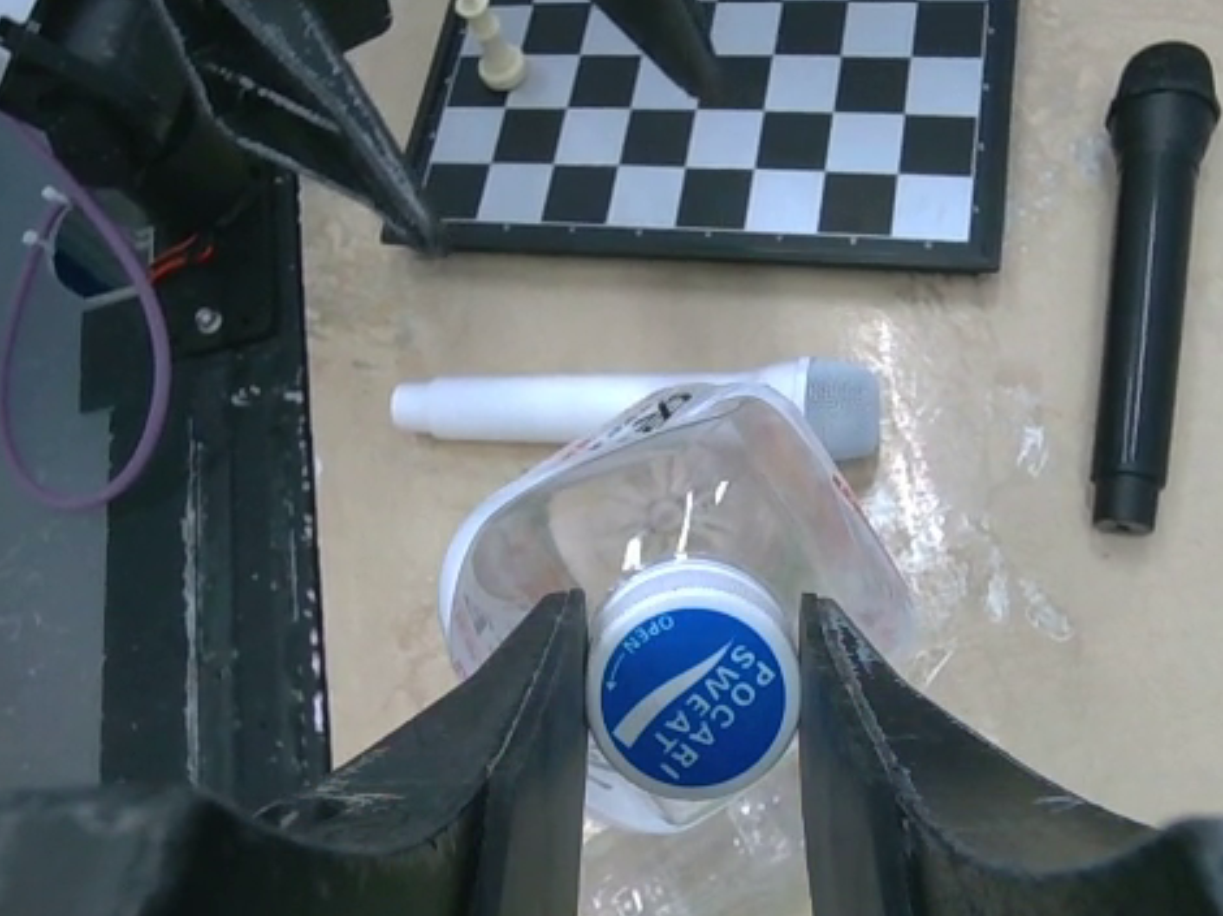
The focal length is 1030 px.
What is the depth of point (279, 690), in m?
0.48
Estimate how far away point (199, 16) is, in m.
0.25
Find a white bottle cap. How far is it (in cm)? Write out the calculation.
Location: (696, 683)
Endpoints: (694, 560), (694, 800)
Apparent span = 800 - 560 = 240 px
Real span ≈ 3.2 cm
Distance = focal length · real span / apparent span = 1030 · 3.2 / 240 = 13.7 cm
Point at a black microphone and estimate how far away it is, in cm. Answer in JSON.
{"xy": [1164, 115], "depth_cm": 45.7}
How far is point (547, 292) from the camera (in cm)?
52.9
